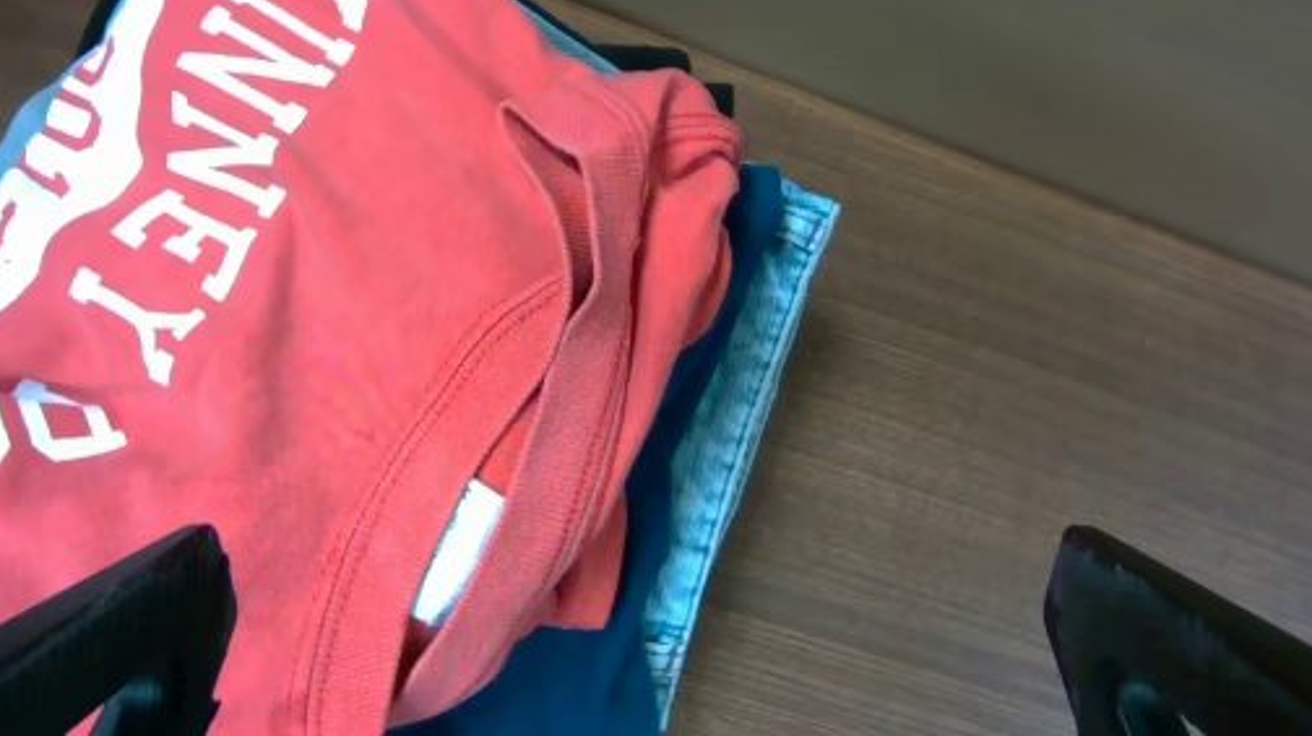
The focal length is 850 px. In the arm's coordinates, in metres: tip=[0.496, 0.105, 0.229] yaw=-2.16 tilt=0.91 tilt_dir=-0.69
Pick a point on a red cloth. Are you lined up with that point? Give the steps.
Red cloth: at (428, 263)
Spot straight below the gripper: (574, 627)
Gap right in the image ≈ -0.043 m
Gap up in the image ≈ 0.083 m
Image right, in the arm's axes = (cos(yaw), sin(yaw)) = (cos(-2.16), sin(-2.16)) = (-0.556, -0.831)
Image up, in the arm's axes = (-sin(yaw), cos(yaw)) = (0.831, -0.556)
Move = gap right · image right + gap up · image up = -0.043 · (-0.556, -0.831) + 0.083 · (0.831, -0.556) = (0.093, -0.010) m
New position = tip + move = (0.496, 0.105) + (0.093, -0.010) = (0.589, 0.095) m
Distance to move = √(0.093² + (-0.010)²) = 0.094 m
Lined up (within 0.02 m)? 0.094 ≥ 0.02, so no
